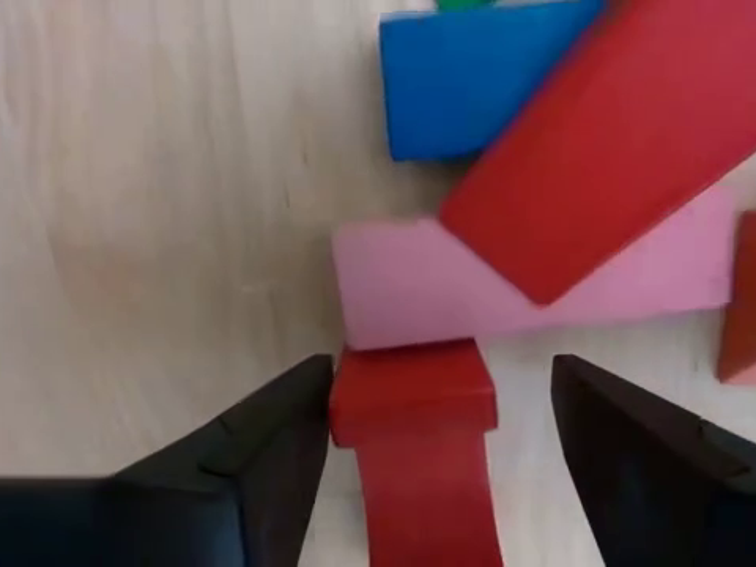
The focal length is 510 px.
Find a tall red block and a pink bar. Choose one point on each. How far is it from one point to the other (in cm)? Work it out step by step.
Tall red block: at (695, 76), depth ≈ 7.2 cm
Pink bar: at (421, 292), depth ≈ 9.6 cm
Gap across the image ≈ 4.9 cm
Depth gap = 9.6 − 7.2 = 2.4 cm
Straight-line distance = √(gap across the image² + depth gap²) = √(4.9² + 2.4²) = 5.5 cm
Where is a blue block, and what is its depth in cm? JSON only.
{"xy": [471, 57], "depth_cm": 8.6}
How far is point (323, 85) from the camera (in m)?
0.100
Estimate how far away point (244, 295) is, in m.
0.112
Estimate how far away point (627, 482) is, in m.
0.076
